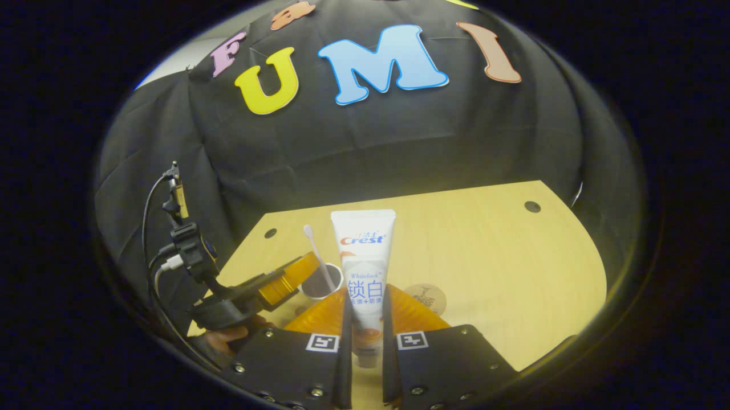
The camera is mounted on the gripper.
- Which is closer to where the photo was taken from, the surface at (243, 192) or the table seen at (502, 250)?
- Looks like the table seen at (502, 250).
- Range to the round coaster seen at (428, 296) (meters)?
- I'd say 0.274 m.
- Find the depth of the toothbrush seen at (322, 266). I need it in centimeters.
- 27.4 cm from the camera.
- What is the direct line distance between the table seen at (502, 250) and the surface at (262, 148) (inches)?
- 34.5 in or so.
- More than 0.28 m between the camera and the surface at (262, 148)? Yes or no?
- yes
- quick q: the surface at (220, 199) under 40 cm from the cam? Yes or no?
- no
